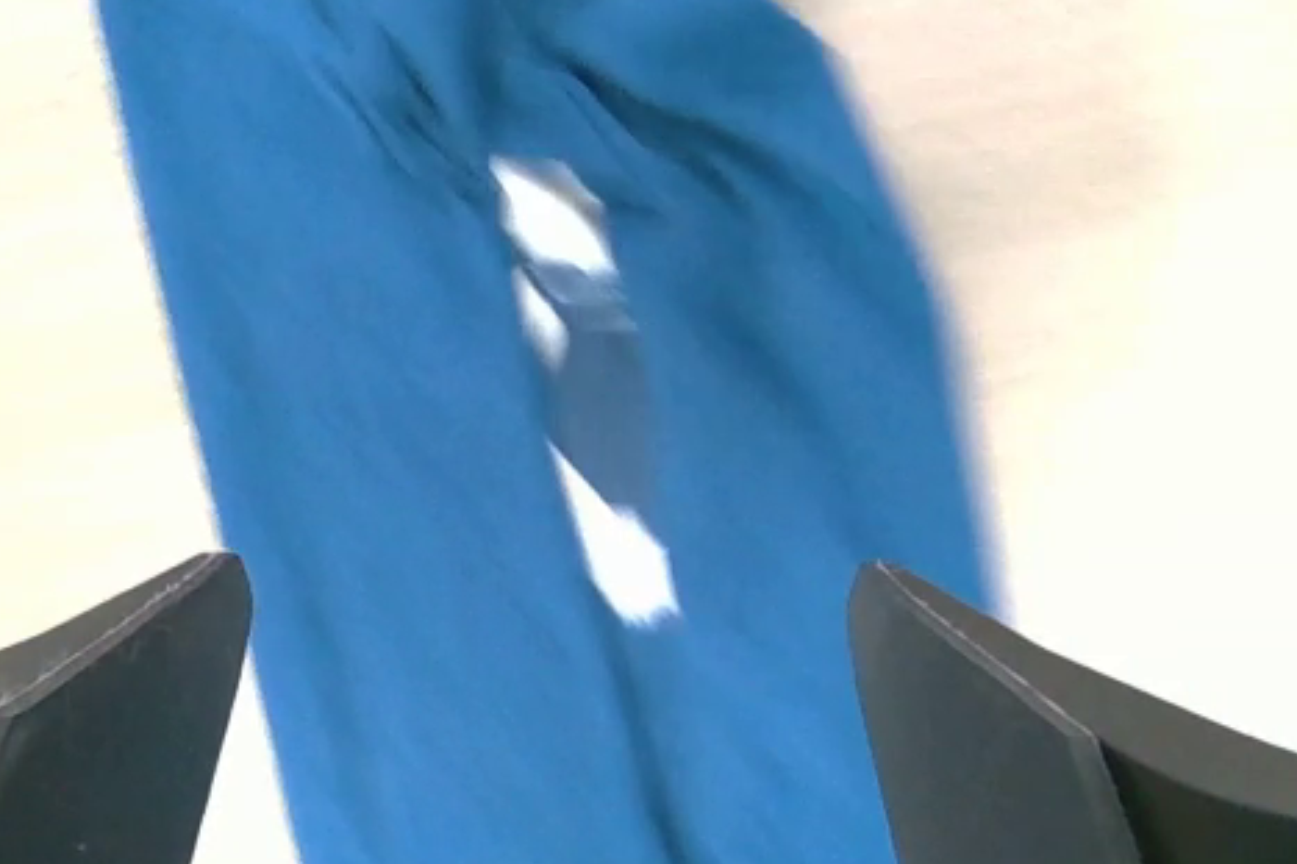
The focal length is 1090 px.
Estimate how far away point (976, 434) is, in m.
0.274
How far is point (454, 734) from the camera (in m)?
0.320
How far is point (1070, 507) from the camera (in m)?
0.269
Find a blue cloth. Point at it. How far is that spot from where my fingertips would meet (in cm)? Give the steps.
Where the fingertips would meet: at (539, 588), depth: about 14.9 cm
Blue cloth: at (595, 840), depth: about 31.0 cm
Forward = object depth - fingertip depth = 31.0 - 14.9 = 16.1 cm
Right of the fingertips: about 1.3 cm
Down from the fingertips: about 9.1 cm
Distance = sqrt(forward^2 + right^2 + down^2) = sqrt(16.1^2 + 1.3^2 + 9.1^2) = 18.5 cm
